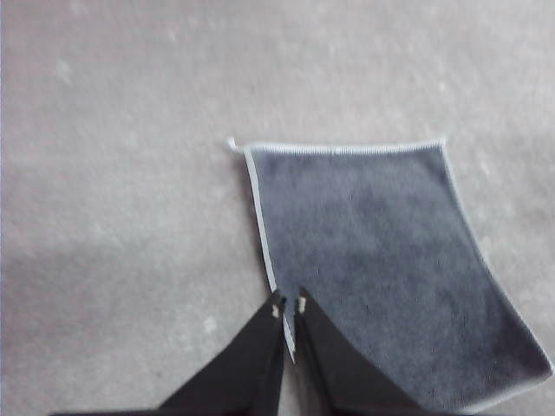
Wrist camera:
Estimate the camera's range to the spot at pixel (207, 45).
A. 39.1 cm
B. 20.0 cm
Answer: A.
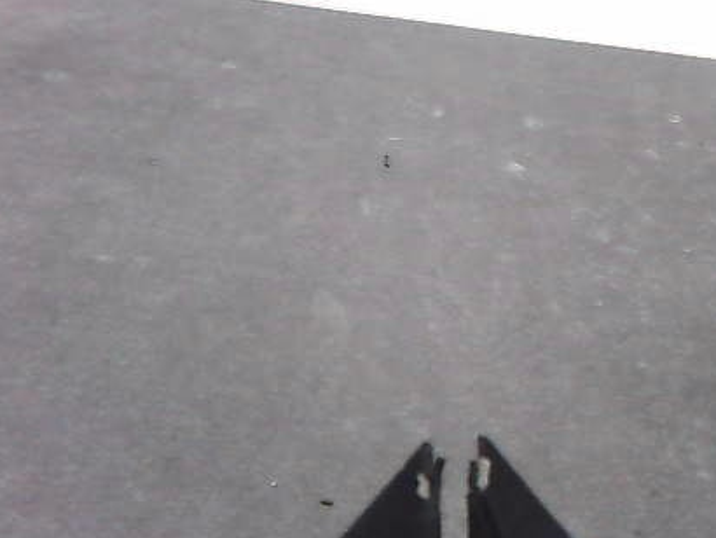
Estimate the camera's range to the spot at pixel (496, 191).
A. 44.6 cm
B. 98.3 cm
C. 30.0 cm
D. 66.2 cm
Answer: A.
